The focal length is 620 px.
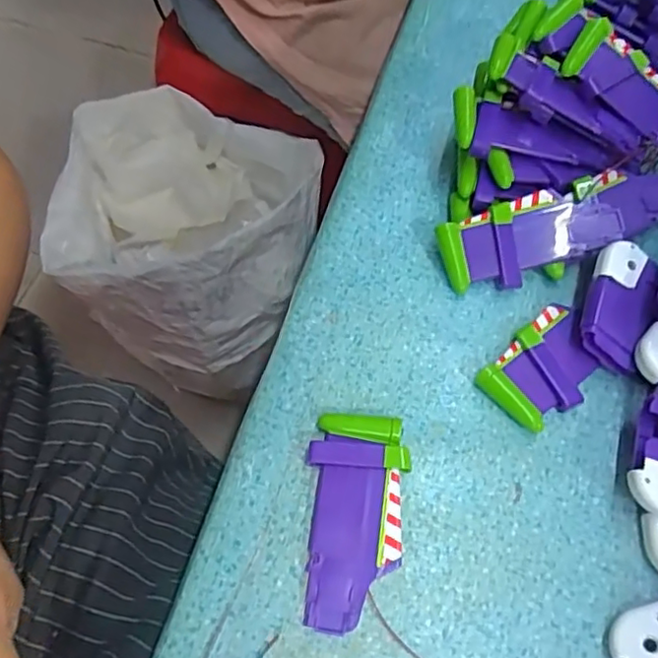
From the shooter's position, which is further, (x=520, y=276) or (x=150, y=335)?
(x=150, y=335)

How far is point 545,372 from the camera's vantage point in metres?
0.296

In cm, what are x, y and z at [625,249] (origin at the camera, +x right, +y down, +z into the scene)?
(14.8, -4.0, 30.9)

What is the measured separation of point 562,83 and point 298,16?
0.422 meters

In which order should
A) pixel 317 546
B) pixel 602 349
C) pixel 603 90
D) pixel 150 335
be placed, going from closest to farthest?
pixel 317 546
pixel 602 349
pixel 603 90
pixel 150 335

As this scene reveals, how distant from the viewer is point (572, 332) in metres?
0.308

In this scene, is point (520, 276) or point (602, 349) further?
point (520, 276)

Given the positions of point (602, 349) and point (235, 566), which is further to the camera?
point (602, 349)

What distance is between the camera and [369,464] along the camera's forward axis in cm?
27.3

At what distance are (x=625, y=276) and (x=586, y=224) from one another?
1.30 inches

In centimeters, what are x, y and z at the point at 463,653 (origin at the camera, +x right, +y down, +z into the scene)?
(5.4, 13.0, 24.8)

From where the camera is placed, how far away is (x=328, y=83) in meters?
0.684

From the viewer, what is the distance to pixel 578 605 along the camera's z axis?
25.7 centimetres

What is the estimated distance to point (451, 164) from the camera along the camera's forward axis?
0.367 metres

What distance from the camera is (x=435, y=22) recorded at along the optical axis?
42.7 centimetres

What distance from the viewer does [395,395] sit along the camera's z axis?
0.299 meters

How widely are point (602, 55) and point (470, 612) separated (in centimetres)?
28.6

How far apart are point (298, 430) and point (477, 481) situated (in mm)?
84

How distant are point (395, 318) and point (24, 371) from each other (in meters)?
0.246

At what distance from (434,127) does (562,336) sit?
15.4cm

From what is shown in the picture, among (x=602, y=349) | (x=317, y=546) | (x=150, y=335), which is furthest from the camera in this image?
(x=150, y=335)

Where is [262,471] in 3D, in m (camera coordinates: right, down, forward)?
(-0.030, 0.065, 0.281)

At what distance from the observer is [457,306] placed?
32.2 centimetres
